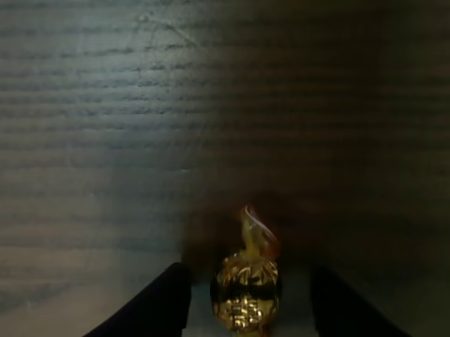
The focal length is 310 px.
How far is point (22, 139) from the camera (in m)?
0.08
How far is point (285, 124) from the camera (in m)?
0.09
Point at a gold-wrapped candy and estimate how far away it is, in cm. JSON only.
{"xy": [247, 284], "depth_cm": 8.5}
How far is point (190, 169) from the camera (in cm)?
8.9
